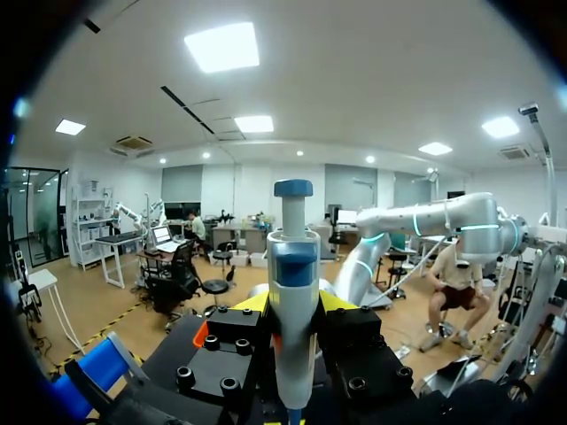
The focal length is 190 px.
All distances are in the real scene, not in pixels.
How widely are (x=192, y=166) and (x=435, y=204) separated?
239.62 inches

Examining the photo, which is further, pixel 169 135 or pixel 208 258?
pixel 208 258

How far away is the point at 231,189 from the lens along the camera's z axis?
5.197 m

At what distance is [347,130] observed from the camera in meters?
3.041

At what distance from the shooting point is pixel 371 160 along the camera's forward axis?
4614 mm

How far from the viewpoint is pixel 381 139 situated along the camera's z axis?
3.230 m

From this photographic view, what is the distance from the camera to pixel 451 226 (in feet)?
1.270

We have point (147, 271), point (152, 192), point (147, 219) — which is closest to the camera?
point (147, 271)

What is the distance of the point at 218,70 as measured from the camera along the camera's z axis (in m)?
1.321

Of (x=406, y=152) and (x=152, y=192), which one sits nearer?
(x=406, y=152)

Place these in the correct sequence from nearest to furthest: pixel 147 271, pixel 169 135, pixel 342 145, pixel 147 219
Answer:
pixel 147 271 < pixel 147 219 < pixel 169 135 < pixel 342 145

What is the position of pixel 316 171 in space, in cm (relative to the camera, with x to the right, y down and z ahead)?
(69.1, -146.8, 530.9)

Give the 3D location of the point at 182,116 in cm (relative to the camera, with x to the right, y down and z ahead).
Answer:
(-168.3, -160.4, 216.1)

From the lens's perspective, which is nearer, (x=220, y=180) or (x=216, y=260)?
(x=216, y=260)

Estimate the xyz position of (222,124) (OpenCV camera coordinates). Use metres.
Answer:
(-1.193, -1.661, 2.738)

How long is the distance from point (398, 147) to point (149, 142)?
212.30 inches

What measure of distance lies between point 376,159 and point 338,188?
1.444 meters

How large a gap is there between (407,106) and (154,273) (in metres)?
3.910

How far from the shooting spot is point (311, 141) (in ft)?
11.913

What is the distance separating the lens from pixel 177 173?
5.095 m

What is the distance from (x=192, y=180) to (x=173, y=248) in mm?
4072

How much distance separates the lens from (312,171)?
17.360 ft

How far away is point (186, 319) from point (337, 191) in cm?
526.1
